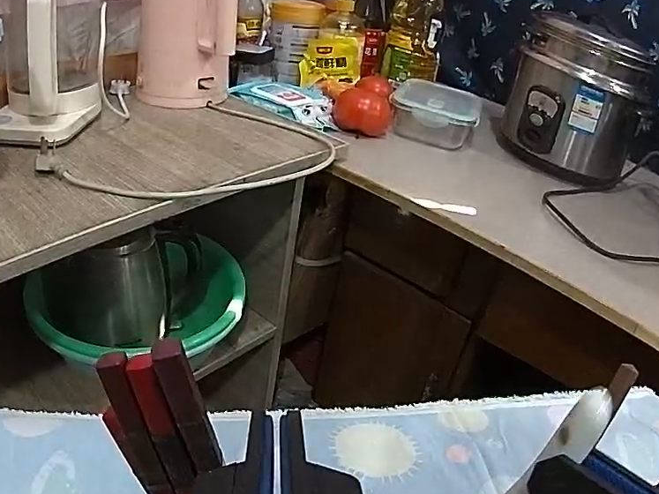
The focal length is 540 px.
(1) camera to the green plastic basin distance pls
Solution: around 31.7 inches
